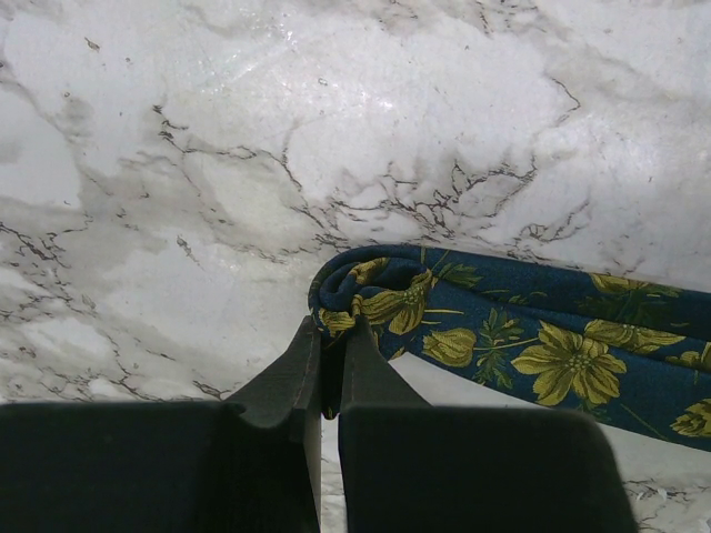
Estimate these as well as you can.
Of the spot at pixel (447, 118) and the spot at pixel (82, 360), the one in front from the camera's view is the spot at pixel (447, 118).
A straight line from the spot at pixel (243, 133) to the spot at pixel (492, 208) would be 4 inches long.
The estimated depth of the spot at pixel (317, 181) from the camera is 7 inches.
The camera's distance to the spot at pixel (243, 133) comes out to 7 inches.
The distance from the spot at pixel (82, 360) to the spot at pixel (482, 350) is 7 inches.
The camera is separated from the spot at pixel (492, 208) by 7 inches.
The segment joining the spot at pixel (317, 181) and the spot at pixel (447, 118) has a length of 2 inches.
